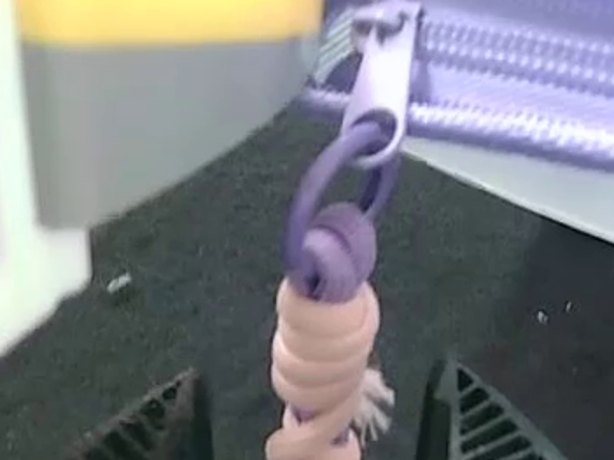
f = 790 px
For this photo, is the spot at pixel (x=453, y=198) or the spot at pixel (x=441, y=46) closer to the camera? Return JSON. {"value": "spot at pixel (x=441, y=46)"}
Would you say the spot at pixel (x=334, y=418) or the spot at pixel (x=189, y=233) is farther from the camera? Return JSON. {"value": "spot at pixel (x=189, y=233)"}
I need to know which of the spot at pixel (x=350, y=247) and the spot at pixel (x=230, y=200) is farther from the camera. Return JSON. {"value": "spot at pixel (x=230, y=200)"}
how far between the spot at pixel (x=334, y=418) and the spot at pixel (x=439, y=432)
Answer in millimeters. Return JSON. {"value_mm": 16}
